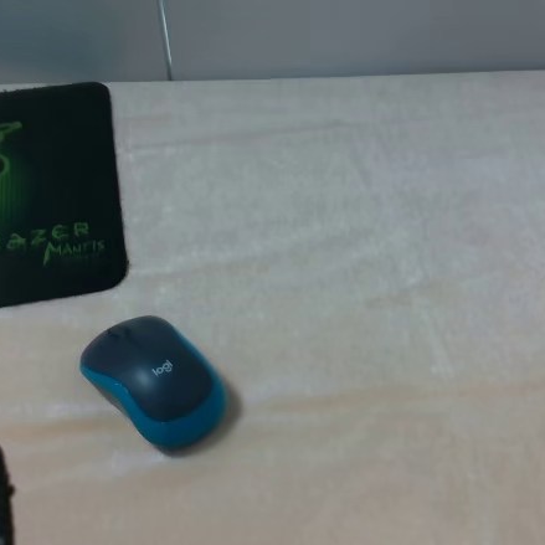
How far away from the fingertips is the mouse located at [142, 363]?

It measures 0.291 m.

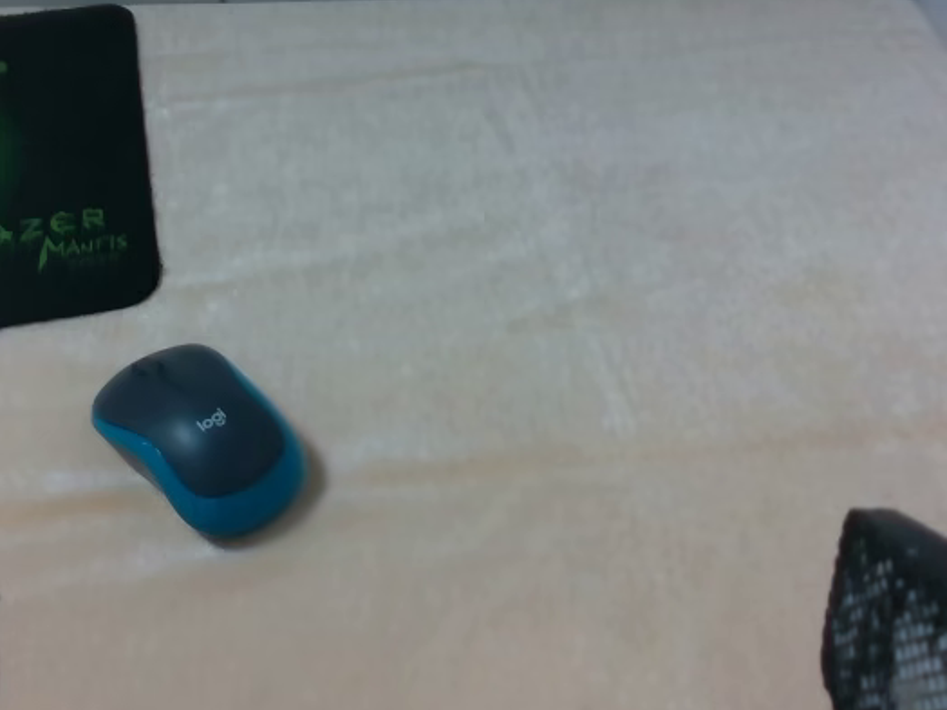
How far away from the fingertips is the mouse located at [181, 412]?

It measures 0.292 m.

